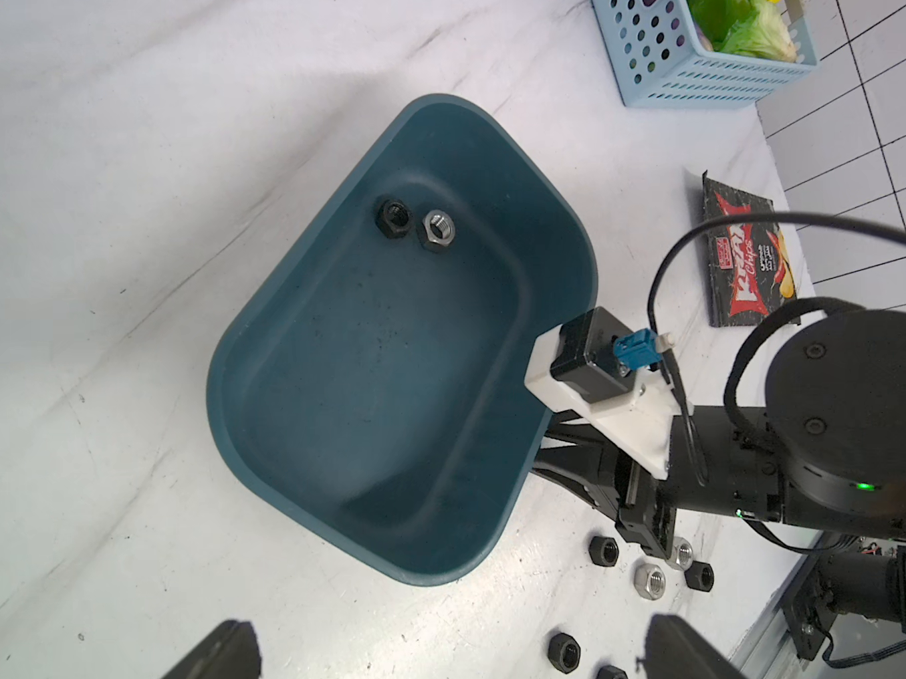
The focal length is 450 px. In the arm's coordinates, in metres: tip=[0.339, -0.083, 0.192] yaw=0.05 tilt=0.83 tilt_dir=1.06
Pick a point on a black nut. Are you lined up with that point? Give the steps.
Black nut: pixel (391, 219)
Going straight down, the gripper lands at: (275, 542)
Gap right in the image ≈ 0.057 m
Gap up in the image ≈ 0.188 m
Image right, in the arm's axes = (cos(yaw), sin(yaw)) = (cos(0.05), sin(0.05)) = (0.999, 0.050)
Image up, in the arm's axes = (-sin(yaw), cos(yaw)) = (-0.050, 0.999)
Move = gap right × image right + gap up × image up = 0.057 × (0.999, 0.050) + 0.188 × (-0.050, 0.999) = (0.048, 0.191) m
Target = tip + move = (0.339, -0.083) + (0.048, 0.191) = (0.387, 0.108) m
Distance to move = √(0.048² + 0.191²) = 0.197 m
Lined up (within 0.02 m)? 0.197 ≥ 0.02, so no
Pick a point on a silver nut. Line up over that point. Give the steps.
Silver nut: pixel (438, 229)
Going straight down, the gripper lands at: (275, 542)
Gap right in the image ≈ 0.094 m
Gap up in the image ≈ 0.192 m
Image right, in the arm's axes = (cos(yaw), sin(yaw)) = (cos(0.05), sin(0.05)) = (0.999, 0.050)
Image up, in the arm's axes = (-sin(yaw), cos(yaw)) = (-0.050, 0.999)
Move = gap right × image right + gap up × image up = 0.094 × (0.999, 0.050) + 0.192 × (-0.050, 0.999) = (0.084, 0.197) m
Target = tip + move = (0.339, -0.083) + (0.084, 0.197) = (0.423, 0.114) m
Distance to move = √(0.084² + 0.197²) = 0.214 m
Lined up already (within 0.02 m)? 0.214 ≥ 0.02, so no
